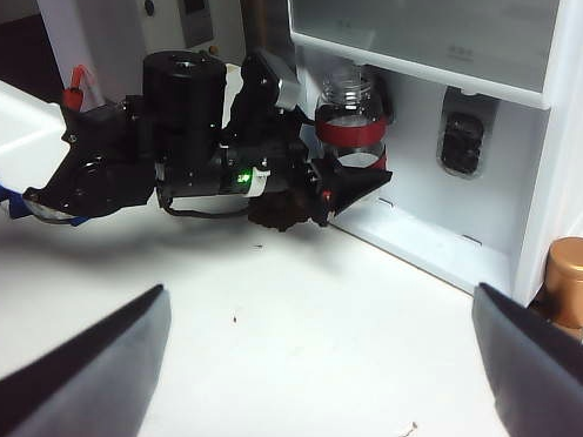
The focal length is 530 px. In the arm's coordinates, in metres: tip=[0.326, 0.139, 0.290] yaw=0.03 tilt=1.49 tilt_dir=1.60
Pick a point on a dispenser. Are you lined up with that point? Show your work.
Dispenser: at (540, 7)
Spot straight below the gripper: below the picture
Offset right in the picture: about 0.144 m
Offset up in the picture: about 0.269 m
Picture right, in the arm's axes = (cos(yaw), sin(yaw)) = (cos(0.03), sin(0.03)) = (1.000, 0.030)
Picture up, in the arm's axes = (-sin(yaw), cos(yaw)) = (-0.030, 1.000)
Move = offset right * picture right + offset up * picture up = 0.144 * (1.000, 0.030) + 0.269 * (-0.030, 1.000) = (0.136, 0.273) m
Target = tip + move = (0.326, 0.139) + (0.136, 0.273) = (0.462, 0.412) m
Distance to move = sqrt(0.136^2 + 0.273^2) = 0.305 m
Lined up (within 0.02 m)? 0.305 >= 0.02, so no
